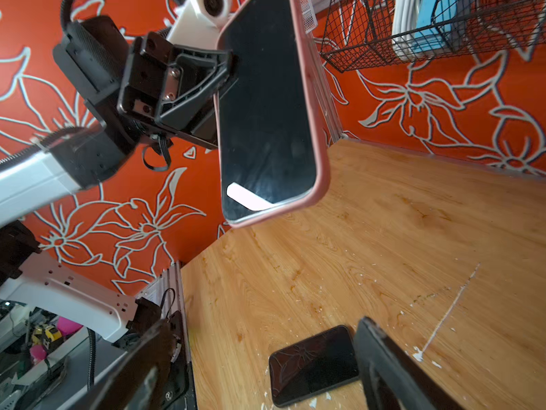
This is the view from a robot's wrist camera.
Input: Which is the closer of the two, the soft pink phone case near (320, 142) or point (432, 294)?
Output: the soft pink phone case near (320, 142)
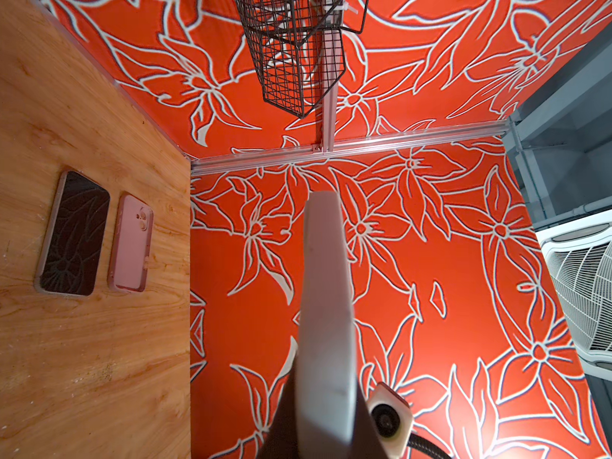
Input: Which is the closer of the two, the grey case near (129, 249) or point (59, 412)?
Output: point (59, 412)
